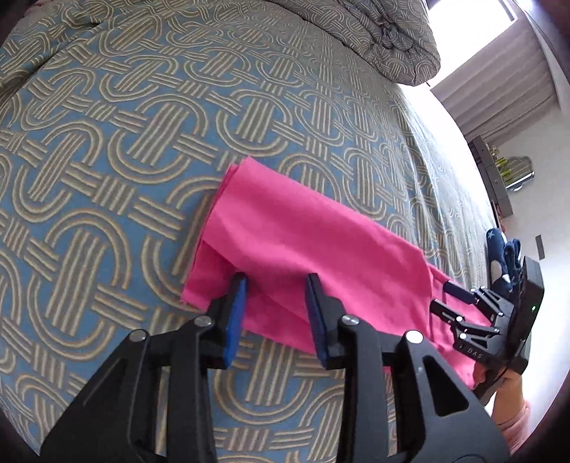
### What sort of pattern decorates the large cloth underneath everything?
Curved bands and parallel lines

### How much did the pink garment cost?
The photo can't tell

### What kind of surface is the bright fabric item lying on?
It is lying on a patterned blue and beige cloth that looks like a bed covering.

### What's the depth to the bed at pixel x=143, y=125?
Approximately 129 mm.

